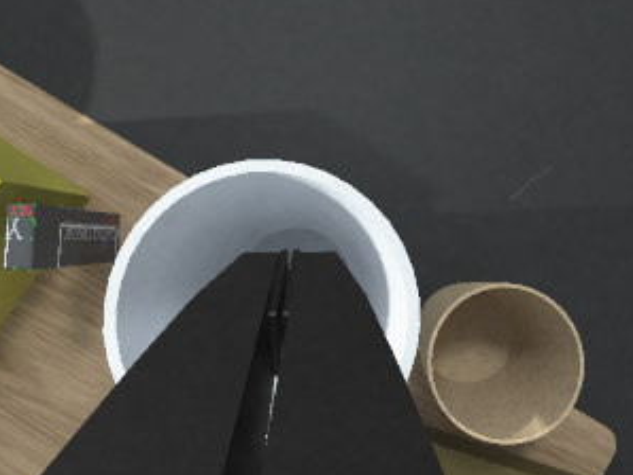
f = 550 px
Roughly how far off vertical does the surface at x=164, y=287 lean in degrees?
approximately 6 degrees
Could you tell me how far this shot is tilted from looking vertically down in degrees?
approximately 2 degrees
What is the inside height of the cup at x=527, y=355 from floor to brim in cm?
approximately 5.7cm
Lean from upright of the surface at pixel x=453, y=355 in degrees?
approximately 90 degrees
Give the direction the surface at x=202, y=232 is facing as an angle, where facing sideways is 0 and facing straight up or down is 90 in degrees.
approximately 6 degrees
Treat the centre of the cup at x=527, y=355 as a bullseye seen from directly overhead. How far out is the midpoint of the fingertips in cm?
approximately 7.3cm
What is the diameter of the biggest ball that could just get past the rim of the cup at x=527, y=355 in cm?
approximately 5.0cm
